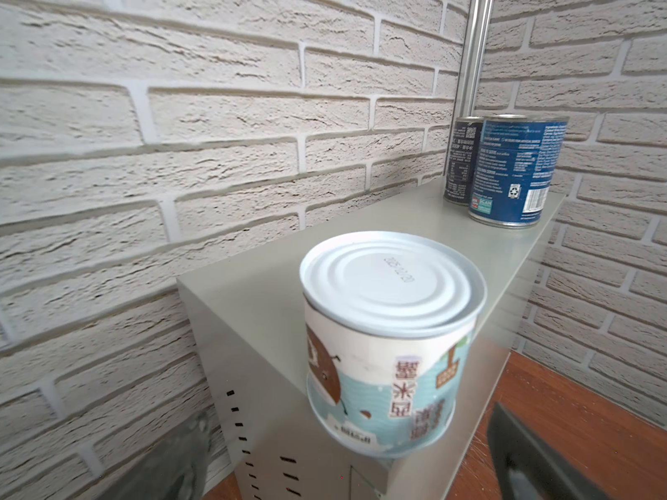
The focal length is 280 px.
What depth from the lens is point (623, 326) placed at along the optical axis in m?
0.501

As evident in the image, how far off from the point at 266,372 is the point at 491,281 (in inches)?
7.30

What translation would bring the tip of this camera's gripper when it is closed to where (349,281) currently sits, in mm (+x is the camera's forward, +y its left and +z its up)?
(21, -2, 42)

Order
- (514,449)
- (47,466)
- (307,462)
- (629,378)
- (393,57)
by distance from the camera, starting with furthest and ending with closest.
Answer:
(629,378) > (393,57) > (47,466) > (307,462) > (514,449)

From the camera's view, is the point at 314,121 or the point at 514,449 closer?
the point at 514,449

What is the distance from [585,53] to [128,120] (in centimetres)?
66.0

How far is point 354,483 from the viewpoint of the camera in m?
0.131

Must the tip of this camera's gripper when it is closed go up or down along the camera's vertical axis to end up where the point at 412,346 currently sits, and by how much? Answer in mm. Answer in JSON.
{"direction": "up", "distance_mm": 26}

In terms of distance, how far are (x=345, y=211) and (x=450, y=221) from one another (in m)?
0.189

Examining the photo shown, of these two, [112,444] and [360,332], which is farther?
[112,444]

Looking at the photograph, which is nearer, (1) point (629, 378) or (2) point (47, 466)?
(2) point (47, 466)

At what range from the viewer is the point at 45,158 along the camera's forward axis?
23.7 cm

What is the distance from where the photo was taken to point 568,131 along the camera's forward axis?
49.2 cm

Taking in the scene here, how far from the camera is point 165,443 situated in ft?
0.256

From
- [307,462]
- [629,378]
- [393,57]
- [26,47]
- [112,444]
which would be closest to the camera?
[307,462]

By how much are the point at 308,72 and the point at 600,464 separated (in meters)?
0.700

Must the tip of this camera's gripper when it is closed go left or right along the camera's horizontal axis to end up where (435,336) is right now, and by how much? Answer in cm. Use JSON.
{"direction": "right", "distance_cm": 2.8}

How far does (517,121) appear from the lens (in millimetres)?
289

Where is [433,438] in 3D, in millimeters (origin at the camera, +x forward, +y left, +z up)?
(111, -41, -73)

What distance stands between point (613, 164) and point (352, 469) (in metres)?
0.619

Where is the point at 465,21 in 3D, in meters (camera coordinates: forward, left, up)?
(0.551, -0.260, 0.418)

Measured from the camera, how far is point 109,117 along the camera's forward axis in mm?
254

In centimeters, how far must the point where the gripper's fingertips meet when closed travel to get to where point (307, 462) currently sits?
10.0

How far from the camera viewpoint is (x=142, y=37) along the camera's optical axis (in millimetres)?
252

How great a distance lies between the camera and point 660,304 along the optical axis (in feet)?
1.493

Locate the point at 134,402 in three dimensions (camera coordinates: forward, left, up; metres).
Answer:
(0.339, 0.233, -0.168)

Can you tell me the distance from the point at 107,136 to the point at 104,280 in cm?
12.6
